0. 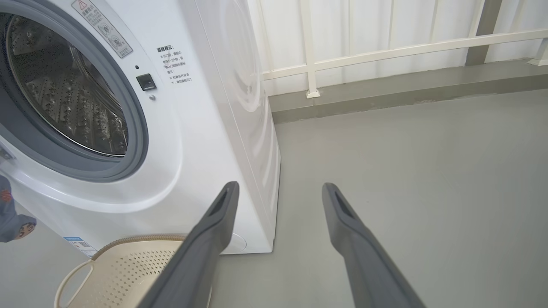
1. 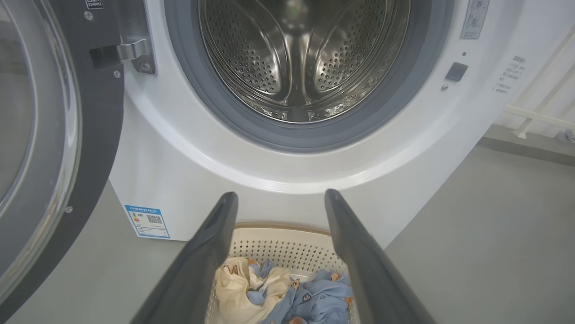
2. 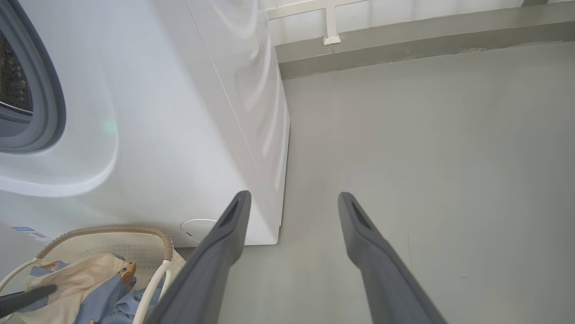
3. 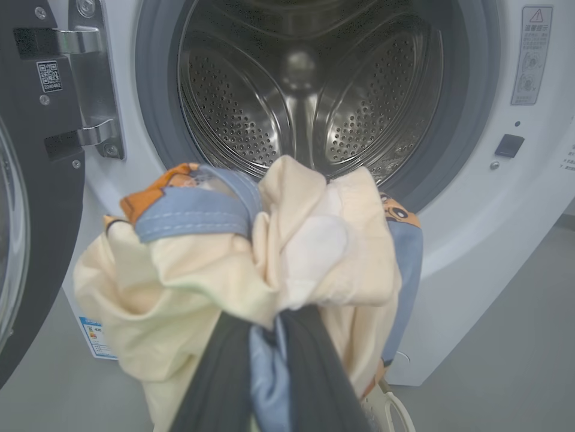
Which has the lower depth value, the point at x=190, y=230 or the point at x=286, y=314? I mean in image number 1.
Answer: The point at x=286, y=314
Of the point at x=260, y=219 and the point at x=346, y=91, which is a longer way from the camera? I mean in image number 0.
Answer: The point at x=346, y=91
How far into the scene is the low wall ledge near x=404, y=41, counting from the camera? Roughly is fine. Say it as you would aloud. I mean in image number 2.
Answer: Eighty-one centimetres
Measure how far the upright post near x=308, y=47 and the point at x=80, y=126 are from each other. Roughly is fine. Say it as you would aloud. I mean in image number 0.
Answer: Ninety centimetres
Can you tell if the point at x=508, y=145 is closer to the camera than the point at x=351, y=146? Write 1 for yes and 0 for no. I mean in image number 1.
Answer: 0
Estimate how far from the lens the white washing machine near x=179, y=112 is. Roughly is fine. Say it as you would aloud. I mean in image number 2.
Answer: Twenty-one centimetres
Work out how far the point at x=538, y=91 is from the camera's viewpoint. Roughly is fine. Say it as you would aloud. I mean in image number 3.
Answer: Twenty-six centimetres
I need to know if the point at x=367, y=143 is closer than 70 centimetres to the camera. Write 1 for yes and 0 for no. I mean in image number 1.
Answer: 1
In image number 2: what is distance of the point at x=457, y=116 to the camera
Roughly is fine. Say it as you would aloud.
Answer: Fifty-eight centimetres
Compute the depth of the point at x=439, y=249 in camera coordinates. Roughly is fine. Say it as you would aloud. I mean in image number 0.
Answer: Forty-six centimetres
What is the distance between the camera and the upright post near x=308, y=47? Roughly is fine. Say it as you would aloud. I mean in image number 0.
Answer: Ninety-eight centimetres
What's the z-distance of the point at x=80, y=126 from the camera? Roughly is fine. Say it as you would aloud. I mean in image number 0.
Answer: Fifty centimetres
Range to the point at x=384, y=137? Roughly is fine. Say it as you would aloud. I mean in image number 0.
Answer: Eighty-four centimetres
